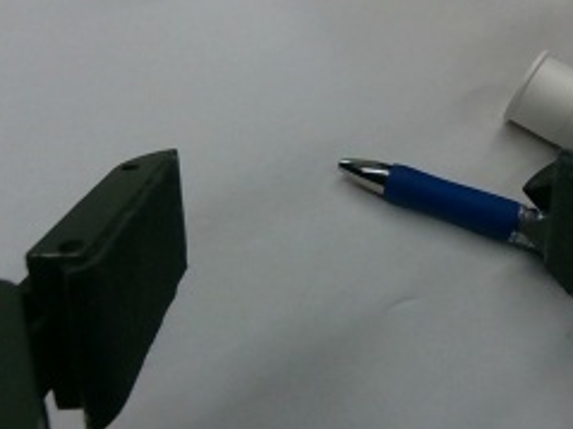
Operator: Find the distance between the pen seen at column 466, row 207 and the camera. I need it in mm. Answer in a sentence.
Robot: The camera is separated from the pen seen at column 466, row 207 by 152 millimeters.
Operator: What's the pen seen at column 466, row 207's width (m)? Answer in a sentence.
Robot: The pen seen at column 466, row 207 is approximately 0.011 meters in width.
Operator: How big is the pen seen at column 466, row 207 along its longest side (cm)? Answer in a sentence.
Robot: The actual length of the pen seen at column 466, row 207 is close to 5.8 centimeters.
